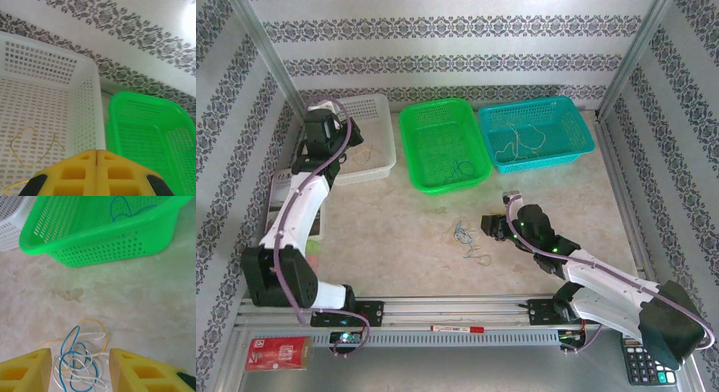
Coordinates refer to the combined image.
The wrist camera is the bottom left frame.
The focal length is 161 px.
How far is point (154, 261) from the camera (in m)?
0.235
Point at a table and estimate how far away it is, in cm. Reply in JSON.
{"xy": [141, 310], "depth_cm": 21.1}
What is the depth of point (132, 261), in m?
0.255
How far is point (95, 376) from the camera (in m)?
0.201
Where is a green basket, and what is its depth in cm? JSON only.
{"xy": [112, 245], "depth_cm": 21.4}
